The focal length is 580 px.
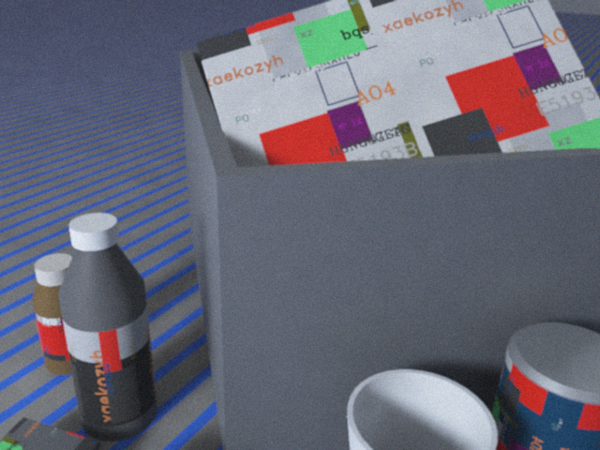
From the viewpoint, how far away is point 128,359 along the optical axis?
395 mm

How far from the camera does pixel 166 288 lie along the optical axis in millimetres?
607

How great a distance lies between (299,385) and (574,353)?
0.168 meters

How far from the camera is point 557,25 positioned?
385 mm

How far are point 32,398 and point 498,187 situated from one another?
0.383m

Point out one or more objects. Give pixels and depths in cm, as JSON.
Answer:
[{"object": "bottle", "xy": [107, 333], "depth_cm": 37.8}, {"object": "box", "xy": [402, 82], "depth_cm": 37.8}]

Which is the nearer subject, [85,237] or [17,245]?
[85,237]

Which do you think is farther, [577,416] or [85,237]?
[85,237]

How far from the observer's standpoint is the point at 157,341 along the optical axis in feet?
1.724

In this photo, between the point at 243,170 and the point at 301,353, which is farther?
the point at 301,353

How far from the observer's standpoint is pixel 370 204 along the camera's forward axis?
12.94 inches

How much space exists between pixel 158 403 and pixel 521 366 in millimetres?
272

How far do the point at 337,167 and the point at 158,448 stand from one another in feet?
0.815

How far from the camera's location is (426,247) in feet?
1.150

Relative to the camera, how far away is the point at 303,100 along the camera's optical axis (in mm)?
377

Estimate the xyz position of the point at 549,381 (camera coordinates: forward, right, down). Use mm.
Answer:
(333, 141, 88)

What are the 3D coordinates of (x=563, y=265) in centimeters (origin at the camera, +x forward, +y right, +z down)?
(38.2, 17.1, 2.6)

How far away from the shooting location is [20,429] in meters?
0.392
